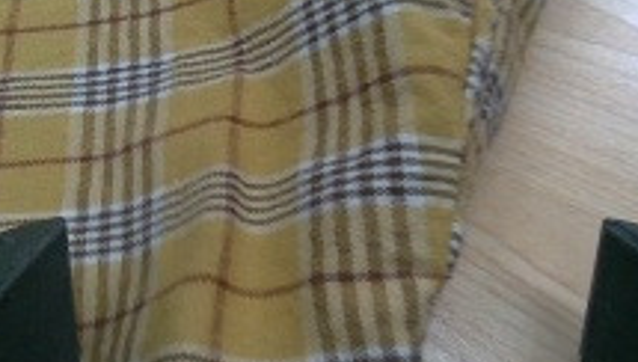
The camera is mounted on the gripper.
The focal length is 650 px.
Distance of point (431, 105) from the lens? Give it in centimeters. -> 9.9 cm
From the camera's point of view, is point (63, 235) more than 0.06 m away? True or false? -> true
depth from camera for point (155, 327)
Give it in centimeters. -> 9.0 cm
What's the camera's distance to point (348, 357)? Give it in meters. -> 0.085 m
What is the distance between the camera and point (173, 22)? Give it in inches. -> 5.2 in
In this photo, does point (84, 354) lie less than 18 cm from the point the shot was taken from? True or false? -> true
